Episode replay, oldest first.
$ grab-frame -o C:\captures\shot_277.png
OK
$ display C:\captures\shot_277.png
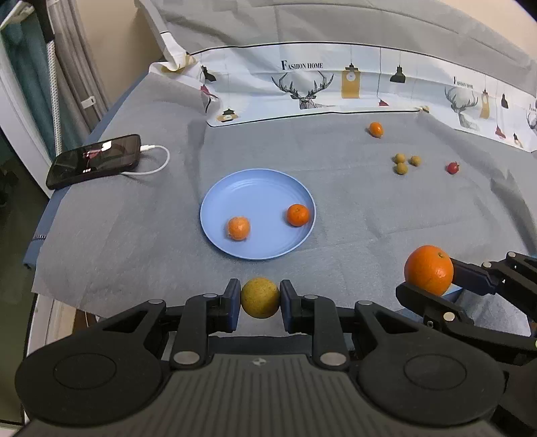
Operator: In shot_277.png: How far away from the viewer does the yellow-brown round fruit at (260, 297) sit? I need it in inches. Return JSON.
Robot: {"value_in": 5.0}
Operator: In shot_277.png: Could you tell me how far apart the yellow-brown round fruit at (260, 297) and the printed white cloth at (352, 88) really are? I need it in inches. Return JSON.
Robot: {"value_in": 30.4}
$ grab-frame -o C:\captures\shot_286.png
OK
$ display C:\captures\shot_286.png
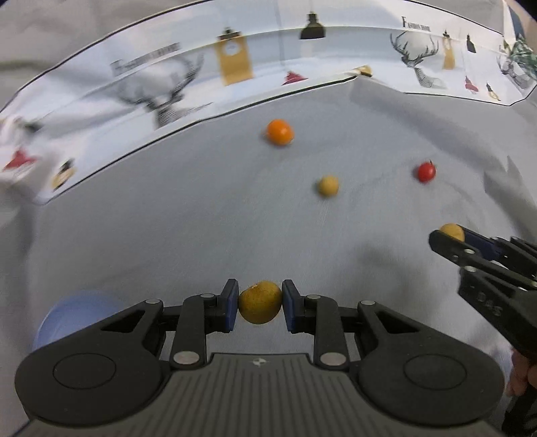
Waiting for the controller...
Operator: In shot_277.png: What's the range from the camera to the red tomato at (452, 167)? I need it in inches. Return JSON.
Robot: {"value_in": 19.8}
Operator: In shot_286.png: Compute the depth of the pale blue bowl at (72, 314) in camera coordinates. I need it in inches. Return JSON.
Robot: {"value_in": 8.9}
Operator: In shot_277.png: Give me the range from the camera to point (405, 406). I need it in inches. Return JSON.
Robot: {"value_in": 1.5}
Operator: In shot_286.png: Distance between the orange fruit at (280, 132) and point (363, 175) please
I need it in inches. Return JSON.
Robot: {"value_in": 5.2}
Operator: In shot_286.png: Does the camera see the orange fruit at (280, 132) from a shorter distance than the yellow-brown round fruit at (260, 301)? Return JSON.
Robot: {"value": false}
